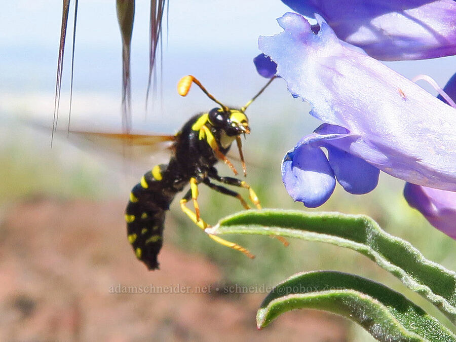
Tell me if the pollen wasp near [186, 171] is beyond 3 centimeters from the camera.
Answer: yep
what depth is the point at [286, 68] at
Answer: about 3.9 centimeters
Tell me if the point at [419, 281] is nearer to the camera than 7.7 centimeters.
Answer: yep
